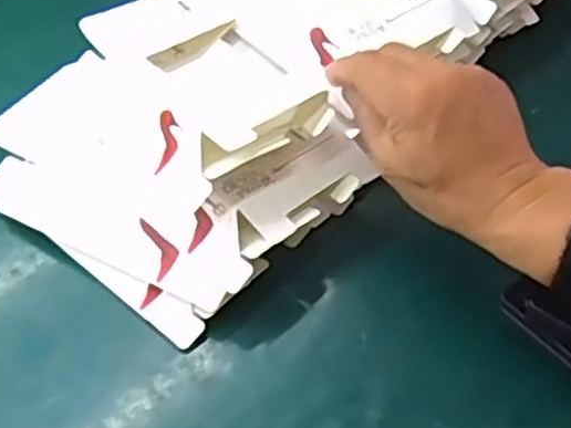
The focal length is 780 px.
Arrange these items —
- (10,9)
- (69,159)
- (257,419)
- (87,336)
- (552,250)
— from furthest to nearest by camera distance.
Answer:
(10,9)
(69,159)
(87,336)
(257,419)
(552,250)

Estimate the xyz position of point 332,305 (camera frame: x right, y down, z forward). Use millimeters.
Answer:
(28, 55, 471)

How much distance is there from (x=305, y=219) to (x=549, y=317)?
148mm

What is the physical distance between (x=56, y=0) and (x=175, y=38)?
0.160m

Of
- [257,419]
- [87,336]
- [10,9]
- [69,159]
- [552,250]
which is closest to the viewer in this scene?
[552,250]

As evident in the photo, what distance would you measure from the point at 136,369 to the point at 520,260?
22.1 cm

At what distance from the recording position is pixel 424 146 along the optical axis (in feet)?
1.293

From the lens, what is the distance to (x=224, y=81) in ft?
1.767

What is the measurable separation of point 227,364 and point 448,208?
0.154m

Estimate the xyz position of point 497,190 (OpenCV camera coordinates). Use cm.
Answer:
(10.9, -1.2, 39.8)

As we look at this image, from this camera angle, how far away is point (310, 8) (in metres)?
0.569

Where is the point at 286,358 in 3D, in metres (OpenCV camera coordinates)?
(0.001, 0.083, 0.451)

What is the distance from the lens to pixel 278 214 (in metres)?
0.460

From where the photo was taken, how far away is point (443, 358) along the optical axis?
1.444 feet

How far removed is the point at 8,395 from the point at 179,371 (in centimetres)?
9.6

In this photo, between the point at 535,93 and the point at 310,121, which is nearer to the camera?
the point at 310,121

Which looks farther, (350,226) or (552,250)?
(350,226)

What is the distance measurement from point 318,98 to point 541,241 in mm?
164

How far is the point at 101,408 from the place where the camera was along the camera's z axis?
439 millimetres

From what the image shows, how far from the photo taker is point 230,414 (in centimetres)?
43.0

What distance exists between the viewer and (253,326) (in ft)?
1.530

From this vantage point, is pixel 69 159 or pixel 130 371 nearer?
pixel 130 371

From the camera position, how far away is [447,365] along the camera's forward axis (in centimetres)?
43.7
